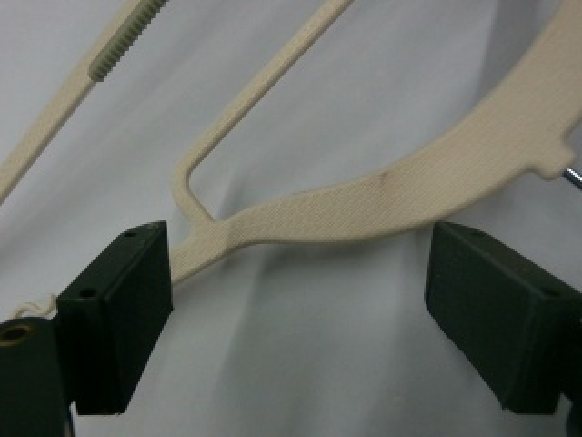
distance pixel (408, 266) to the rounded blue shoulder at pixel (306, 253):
Not in frame.
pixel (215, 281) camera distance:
13.1 cm.
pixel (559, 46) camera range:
9.6 cm.
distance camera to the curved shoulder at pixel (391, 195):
10.6 cm.
